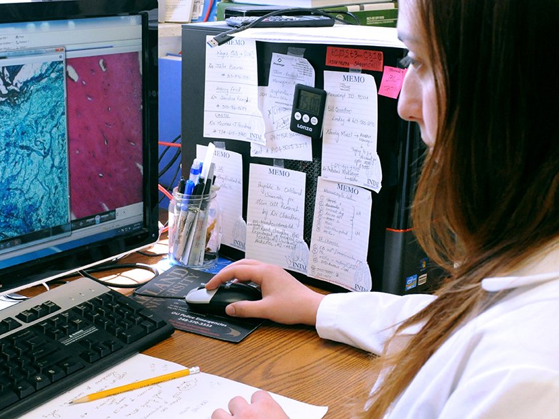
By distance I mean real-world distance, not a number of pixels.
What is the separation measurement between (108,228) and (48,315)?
0.53 ft

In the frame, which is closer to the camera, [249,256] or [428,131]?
[428,131]

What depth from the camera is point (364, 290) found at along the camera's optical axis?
1231 mm

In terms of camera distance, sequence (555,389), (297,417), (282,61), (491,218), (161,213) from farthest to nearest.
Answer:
(161,213), (282,61), (297,417), (491,218), (555,389)

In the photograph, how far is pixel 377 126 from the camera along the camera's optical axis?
119cm

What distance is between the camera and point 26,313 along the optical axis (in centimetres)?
97

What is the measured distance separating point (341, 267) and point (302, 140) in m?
0.21

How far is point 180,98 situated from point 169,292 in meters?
0.54

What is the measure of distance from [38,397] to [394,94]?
645mm

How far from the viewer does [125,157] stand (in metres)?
1.08

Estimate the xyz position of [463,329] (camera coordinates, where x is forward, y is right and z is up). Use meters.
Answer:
(0.62, 0.14, -0.09)

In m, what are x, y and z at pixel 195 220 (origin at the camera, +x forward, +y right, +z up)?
(1.28, -0.14, -0.02)

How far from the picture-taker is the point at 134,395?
87 cm

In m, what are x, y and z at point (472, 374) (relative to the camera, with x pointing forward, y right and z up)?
(0.58, 0.14, -0.12)

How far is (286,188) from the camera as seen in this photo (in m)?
1.30

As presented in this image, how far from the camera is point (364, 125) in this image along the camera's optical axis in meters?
1.20

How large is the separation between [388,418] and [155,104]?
22.9 inches

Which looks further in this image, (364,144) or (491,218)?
(364,144)

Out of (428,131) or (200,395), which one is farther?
(200,395)

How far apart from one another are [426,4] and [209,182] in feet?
2.32

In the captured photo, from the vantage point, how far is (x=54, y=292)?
105 centimetres

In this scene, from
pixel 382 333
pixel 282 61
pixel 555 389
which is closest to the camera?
pixel 555 389

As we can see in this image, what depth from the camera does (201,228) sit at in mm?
1293
